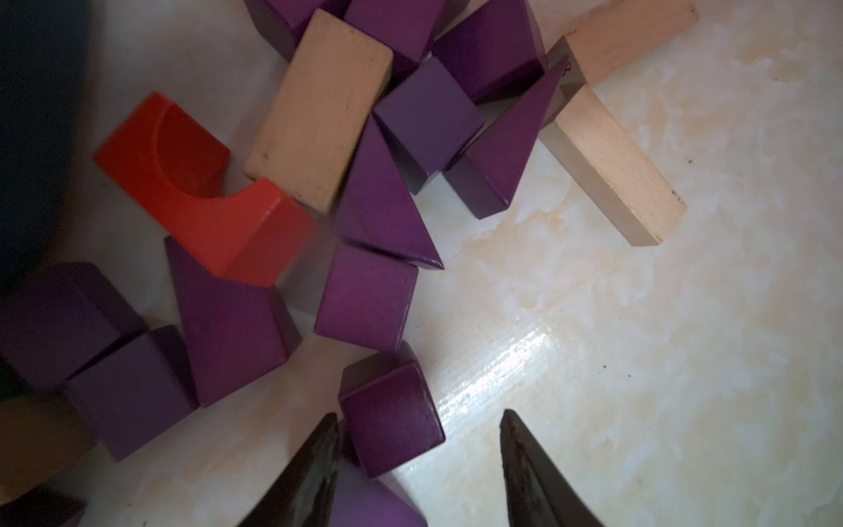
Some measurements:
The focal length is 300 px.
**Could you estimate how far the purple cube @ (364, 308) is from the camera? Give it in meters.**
0.099 m

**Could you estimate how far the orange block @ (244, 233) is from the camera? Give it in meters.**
0.082 m

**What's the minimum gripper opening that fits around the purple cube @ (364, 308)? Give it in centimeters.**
2.9 cm

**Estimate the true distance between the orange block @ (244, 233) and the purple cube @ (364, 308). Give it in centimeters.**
4.1 cm

